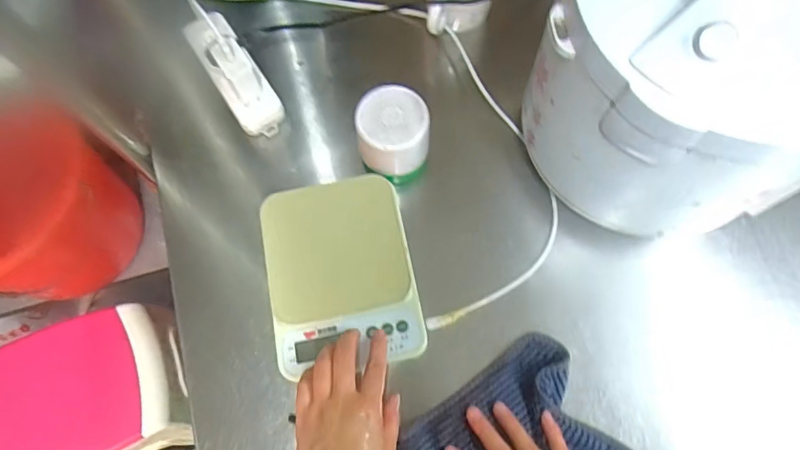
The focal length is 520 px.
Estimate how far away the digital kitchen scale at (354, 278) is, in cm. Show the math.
Endpoints: (355, 177), (391, 363)
Physical size ≈ 19.0 cm
Size in the image = sqrt((391 - 355)^2 + (363 - 177)^2) = 189 px
Depth = focal length * physical size / size in the image = 520 * 19.0 / 189 = 52.3 cm
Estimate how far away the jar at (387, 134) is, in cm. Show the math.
Endpoints: (394, 84), (395, 185)
Physical size ≈ 10.9 cm
Size in the image = sqrt((395 - 394)^2 + (185 - 84)^2) = 101 px
Depth = focal length * physical size / size in the image = 520 * 10.9 / 101 = 56.1 cm
